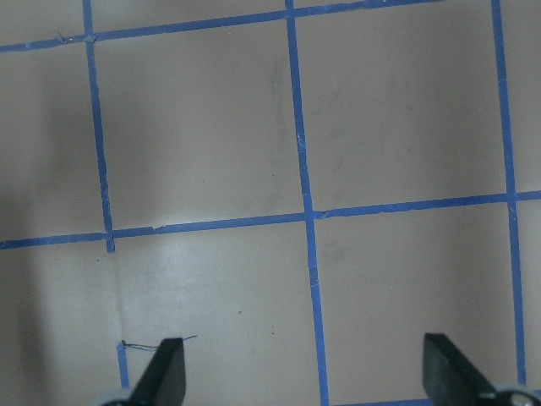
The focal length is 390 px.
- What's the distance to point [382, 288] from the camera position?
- 47.4 cm
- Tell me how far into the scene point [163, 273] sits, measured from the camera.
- 48.4 cm
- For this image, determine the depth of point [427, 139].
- 46.3 cm
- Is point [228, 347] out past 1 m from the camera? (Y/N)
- N
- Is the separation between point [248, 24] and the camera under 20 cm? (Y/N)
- N
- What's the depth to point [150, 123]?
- 47.5 cm
